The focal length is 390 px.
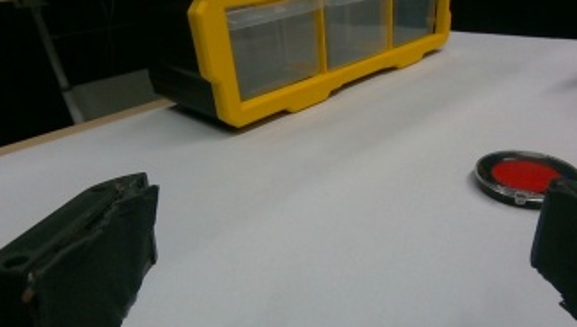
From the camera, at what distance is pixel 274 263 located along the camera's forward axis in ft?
0.655

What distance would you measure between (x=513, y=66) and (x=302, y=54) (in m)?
0.275

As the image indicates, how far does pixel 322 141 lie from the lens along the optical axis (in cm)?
32.9

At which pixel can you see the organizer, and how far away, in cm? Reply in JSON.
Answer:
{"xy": [322, 36], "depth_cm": 40.3}

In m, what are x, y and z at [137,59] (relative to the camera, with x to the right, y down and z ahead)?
(-0.654, -0.451, 1.711)

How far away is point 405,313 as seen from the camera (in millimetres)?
163

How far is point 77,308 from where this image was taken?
0.064 metres

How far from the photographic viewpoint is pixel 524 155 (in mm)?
252

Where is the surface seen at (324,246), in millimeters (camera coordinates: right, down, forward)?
(20, 45, 208)

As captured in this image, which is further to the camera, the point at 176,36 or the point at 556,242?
the point at 176,36

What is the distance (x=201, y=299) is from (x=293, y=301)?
4.5cm

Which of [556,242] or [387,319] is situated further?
[387,319]

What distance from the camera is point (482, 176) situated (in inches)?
9.26

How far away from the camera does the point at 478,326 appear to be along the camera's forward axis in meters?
0.154

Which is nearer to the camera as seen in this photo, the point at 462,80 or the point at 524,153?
the point at 524,153

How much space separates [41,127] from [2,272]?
66.58 inches

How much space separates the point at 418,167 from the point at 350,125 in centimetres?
9.5

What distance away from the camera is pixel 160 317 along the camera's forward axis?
0.176m

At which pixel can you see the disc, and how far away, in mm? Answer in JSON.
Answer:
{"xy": [528, 176], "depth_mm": 232}
